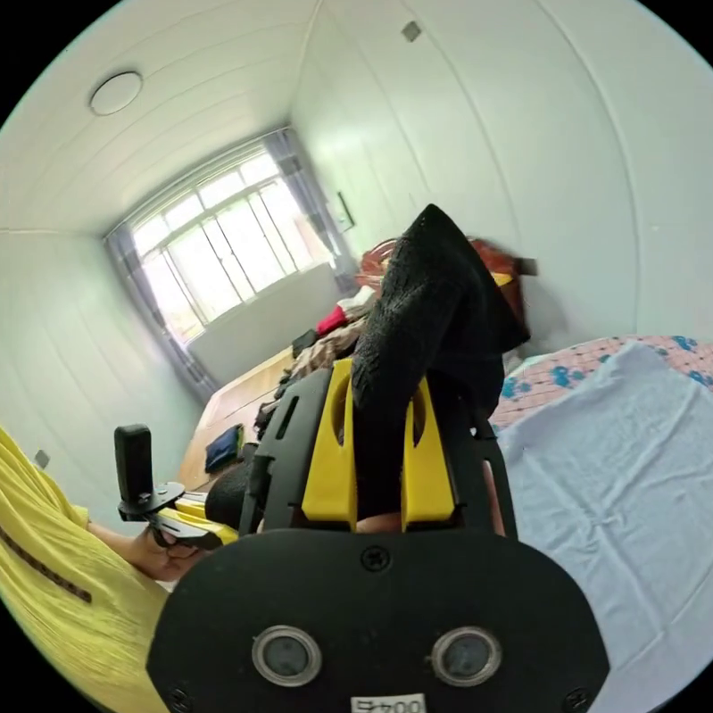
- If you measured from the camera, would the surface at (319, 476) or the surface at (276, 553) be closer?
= surface at (276, 553)
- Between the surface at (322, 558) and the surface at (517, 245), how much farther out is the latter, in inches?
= 34.3
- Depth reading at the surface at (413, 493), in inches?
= 2.4
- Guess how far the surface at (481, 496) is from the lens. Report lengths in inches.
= 2.2
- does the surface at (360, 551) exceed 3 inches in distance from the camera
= No
